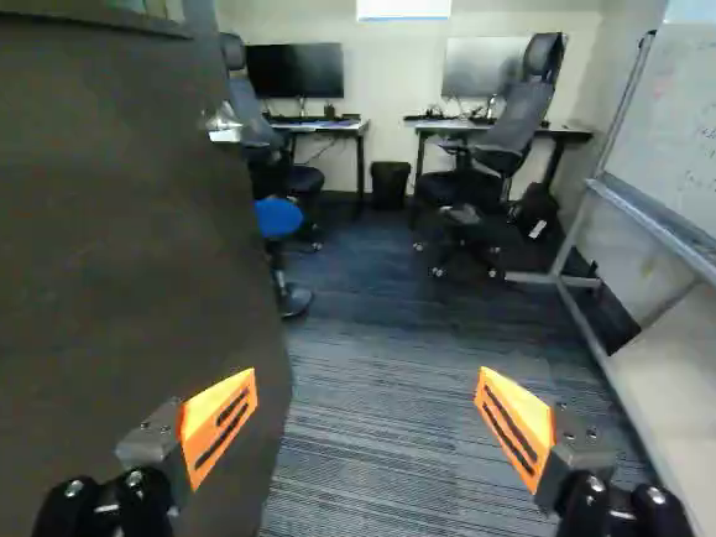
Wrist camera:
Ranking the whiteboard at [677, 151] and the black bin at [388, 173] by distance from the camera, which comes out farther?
The farther one is the black bin.
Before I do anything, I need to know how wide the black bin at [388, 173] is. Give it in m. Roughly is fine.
Something like 0.32 m.
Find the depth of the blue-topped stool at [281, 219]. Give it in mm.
It's about 1381 mm away.
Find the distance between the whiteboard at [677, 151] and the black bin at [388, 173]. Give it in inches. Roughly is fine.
About 81 in apart.
